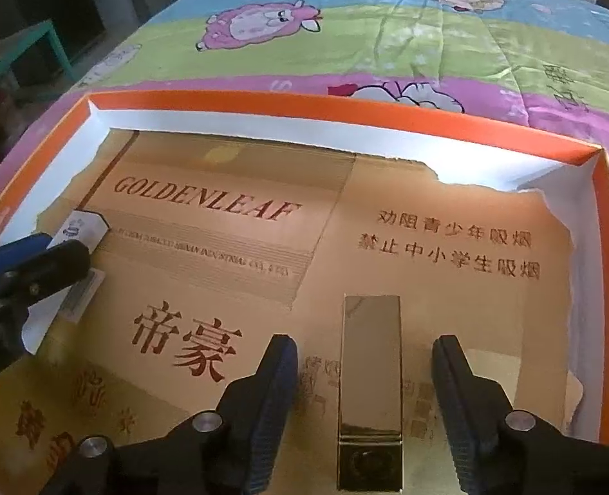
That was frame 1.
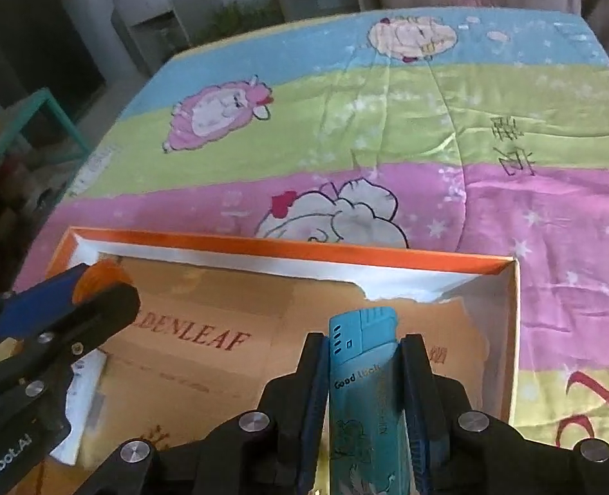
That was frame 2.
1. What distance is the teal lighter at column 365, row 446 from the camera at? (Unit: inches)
~3.9 in
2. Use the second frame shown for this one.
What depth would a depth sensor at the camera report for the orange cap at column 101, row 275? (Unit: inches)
~6.6 in
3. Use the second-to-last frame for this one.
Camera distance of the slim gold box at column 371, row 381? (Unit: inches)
~4.2 in
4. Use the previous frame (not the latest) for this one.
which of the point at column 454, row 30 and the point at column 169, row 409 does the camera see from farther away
The point at column 454, row 30
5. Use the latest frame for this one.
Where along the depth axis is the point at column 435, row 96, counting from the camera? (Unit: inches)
~10.8 in
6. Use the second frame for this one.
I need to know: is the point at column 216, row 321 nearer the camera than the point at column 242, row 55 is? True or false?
True
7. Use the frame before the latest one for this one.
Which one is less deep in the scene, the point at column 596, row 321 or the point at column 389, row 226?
The point at column 596, row 321
